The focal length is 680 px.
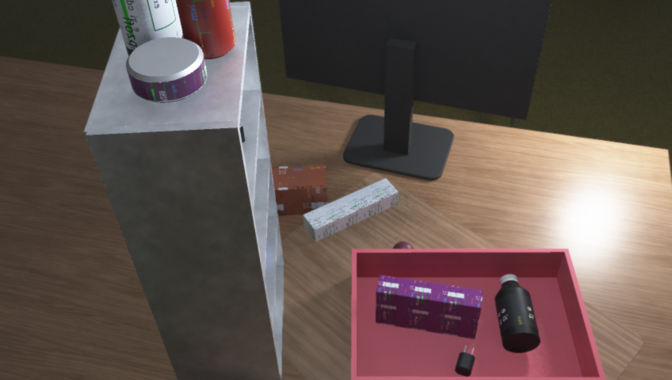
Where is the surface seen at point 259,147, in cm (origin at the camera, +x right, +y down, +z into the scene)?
(-12.0, -6.6, 106.7)

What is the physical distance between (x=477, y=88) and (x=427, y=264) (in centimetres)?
36.9

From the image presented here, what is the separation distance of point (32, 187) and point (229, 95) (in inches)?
34.87

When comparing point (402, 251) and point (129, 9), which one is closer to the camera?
point (129, 9)

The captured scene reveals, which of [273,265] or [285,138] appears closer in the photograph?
[273,265]

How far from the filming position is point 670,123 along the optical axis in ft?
8.349

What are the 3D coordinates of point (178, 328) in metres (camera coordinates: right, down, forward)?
(-0.224, 0.198, 0.970)

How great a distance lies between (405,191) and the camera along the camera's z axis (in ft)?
4.644

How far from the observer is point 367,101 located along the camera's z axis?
2.695 metres

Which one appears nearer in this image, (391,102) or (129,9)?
(129,9)

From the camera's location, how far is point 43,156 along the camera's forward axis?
153.0 cm

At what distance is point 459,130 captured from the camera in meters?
1.552

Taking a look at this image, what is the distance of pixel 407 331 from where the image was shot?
1172mm

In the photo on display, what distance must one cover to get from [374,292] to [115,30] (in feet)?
7.773

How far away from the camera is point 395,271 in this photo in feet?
4.072

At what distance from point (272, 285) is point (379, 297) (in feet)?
0.605

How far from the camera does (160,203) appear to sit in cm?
79.1
